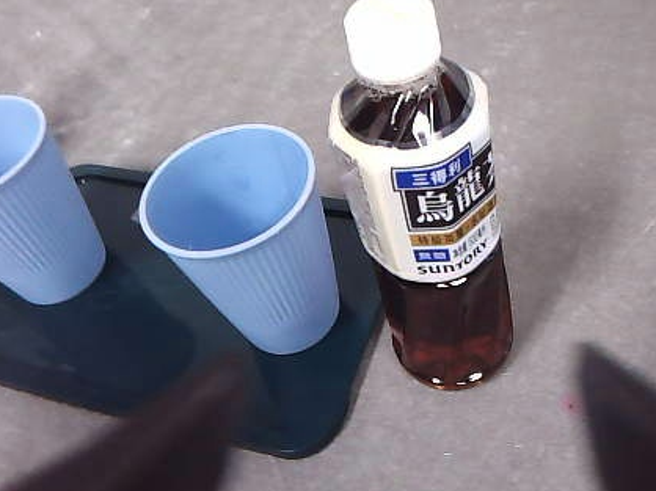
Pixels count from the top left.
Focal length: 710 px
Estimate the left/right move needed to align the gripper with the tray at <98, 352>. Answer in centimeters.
left by 17.4

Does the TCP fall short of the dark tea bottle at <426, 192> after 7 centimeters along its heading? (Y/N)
Y

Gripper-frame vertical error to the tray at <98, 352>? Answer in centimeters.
down by 15.3

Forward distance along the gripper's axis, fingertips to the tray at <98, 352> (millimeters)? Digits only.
238

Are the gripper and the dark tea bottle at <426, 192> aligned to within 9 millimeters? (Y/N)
N

